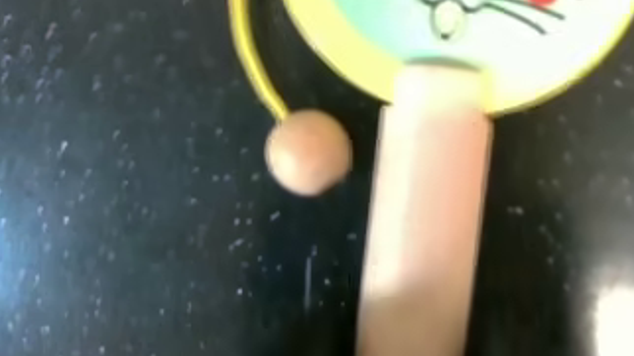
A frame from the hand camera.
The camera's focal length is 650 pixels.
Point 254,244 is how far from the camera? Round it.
About 10 cm from the camera.
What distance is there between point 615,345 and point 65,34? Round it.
Estimated: 9 cm.
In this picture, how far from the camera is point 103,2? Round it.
About 10 cm from the camera.
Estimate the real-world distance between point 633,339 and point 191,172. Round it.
They're about 7 cm apart.
